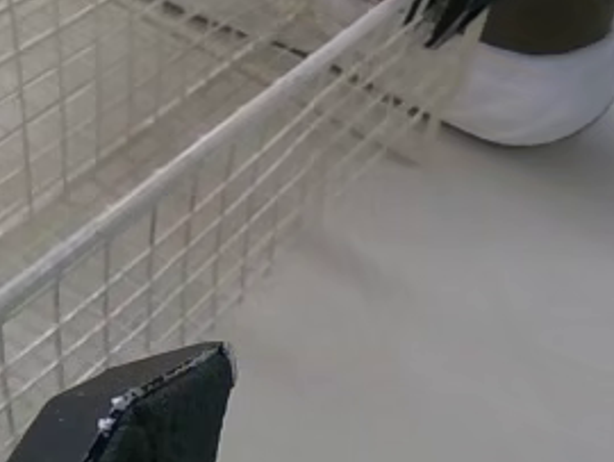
### Given the spot at pixel x=171, y=442 and the spot at pixel x=194, y=317, return the one closer to the camera.
spot at pixel x=171, y=442

### What is the depth value of the spot at pixel x=64, y=256? (in centimeters) Roughly is fine. Number only.
16

### Find the depth of the spot at pixel x=164, y=64. (in centimeters) Roughly is fine. Number only.
37

### Can you measure the spot at pixel x=164, y=64 to the spot at pixel x=544, y=48? (in centimeters) Roughly is fine. Number only.
15

### Give me the range from the camera to the spot at pixel x=571, y=312. (in centimeters) Roughly is fine. Number only.
31

### What is the depth value of the spot at pixel x=57, y=130? (in centimeters) Roughly is fine. Number only.
33

### How far does the spot at pixel x=194, y=317 sit from the spot at pixel x=571, y=312? (in centimeters) Roughly is fine. Number only.
13

